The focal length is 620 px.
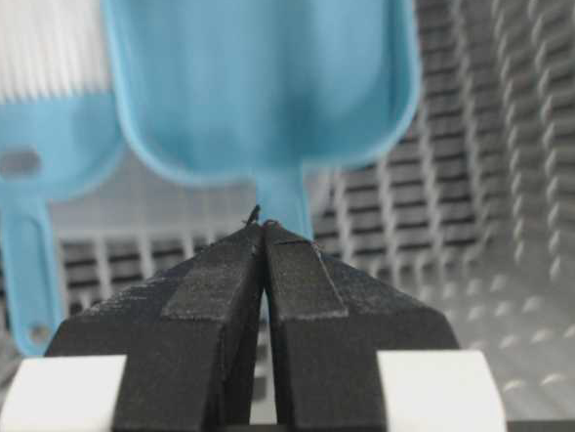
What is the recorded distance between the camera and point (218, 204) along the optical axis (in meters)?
0.34

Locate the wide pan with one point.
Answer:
[259,77]

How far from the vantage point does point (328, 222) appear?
0.36 meters

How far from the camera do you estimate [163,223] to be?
0.34 meters

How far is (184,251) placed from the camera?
0.34 m
